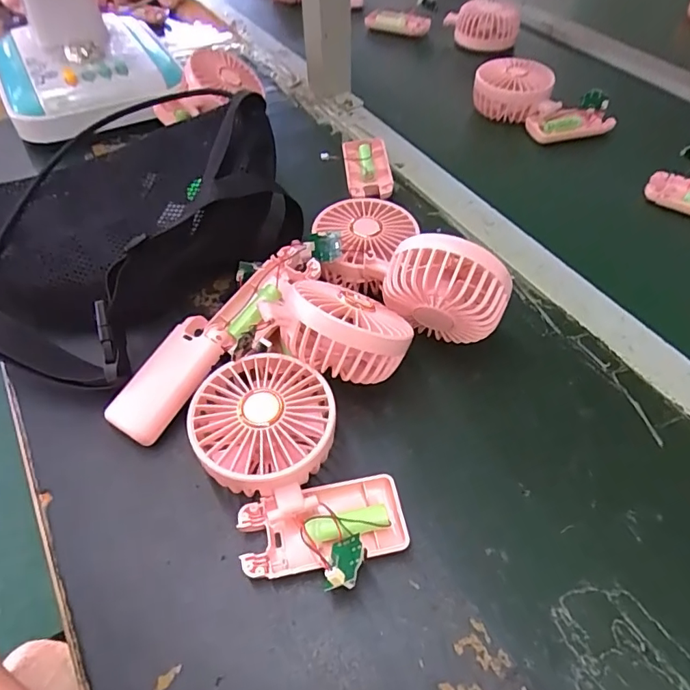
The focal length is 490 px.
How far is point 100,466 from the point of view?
320 millimetres

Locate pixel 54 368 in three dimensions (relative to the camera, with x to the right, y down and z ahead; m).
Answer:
(-0.204, 0.016, 0.346)

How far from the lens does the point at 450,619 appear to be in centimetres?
27.0

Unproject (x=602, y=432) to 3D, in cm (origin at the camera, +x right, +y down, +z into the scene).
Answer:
(17.4, 5.9, 33.3)

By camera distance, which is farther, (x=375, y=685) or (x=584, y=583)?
(x=584, y=583)

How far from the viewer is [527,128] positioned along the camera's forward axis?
0.536 m

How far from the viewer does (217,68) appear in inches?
19.70

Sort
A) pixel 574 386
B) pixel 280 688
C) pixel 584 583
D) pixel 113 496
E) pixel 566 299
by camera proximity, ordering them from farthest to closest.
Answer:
1. pixel 566 299
2. pixel 574 386
3. pixel 113 496
4. pixel 584 583
5. pixel 280 688

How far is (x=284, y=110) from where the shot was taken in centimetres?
57.3

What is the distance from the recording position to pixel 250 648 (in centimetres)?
26.0

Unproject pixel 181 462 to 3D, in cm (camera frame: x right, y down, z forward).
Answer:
(-10.6, 7.7, 32.1)

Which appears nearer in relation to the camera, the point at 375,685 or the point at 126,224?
the point at 375,685

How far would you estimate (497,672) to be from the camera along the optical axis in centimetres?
25.5

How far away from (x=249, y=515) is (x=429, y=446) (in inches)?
4.86

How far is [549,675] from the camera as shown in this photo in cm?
25.3

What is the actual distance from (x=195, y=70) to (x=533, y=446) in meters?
0.489

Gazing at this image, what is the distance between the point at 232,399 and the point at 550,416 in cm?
21.5

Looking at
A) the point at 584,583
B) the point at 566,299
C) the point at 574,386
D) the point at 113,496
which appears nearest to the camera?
the point at 584,583

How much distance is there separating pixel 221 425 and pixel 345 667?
0.477ft

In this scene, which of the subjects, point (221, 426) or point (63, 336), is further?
point (63, 336)

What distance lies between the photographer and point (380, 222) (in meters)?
0.392

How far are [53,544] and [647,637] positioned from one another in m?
0.337
